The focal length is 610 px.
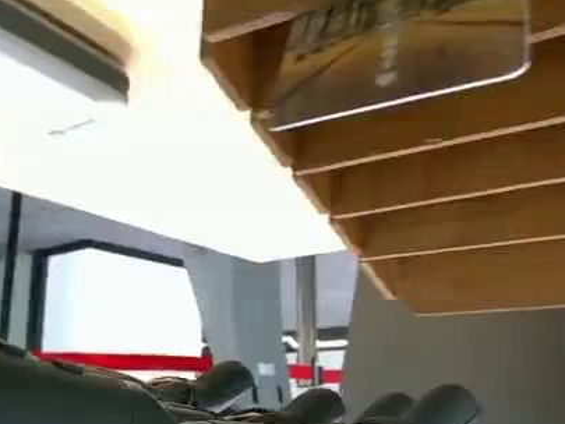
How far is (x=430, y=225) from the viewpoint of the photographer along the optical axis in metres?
0.20

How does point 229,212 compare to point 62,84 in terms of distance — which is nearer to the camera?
point 62,84

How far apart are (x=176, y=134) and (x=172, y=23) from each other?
11.9 centimetres

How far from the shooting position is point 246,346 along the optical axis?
1414 mm

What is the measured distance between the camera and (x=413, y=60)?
0.11m

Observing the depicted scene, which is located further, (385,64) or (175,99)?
(175,99)

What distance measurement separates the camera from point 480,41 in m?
0.11

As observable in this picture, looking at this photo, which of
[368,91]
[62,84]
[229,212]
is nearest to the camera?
[368,91]

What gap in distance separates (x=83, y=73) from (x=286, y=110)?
18.9cm

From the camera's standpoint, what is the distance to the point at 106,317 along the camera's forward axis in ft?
8.63

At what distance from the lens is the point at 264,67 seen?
0.566ft

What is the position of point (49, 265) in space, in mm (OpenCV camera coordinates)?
(-961, 227, 2551)

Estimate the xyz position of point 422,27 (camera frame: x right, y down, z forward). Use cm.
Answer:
(2.7, -3.6, 11.8)

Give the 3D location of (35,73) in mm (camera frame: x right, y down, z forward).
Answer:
(-106, -59, 273)

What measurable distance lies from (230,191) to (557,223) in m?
0.35

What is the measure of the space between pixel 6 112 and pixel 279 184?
21.9 centimetres

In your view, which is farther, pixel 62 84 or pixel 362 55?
pixel 62 84

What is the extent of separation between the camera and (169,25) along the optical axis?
281 millimetres

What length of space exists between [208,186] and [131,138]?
0.10 meters

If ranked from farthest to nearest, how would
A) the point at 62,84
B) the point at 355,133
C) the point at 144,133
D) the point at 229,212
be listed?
the point at 229,212 > the point at 144,133 > the point at 62,84 > the point at 355,133

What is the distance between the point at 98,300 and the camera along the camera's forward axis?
2624 millimetres

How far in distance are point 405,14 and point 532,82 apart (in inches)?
1.99

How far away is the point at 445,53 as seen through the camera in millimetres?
110
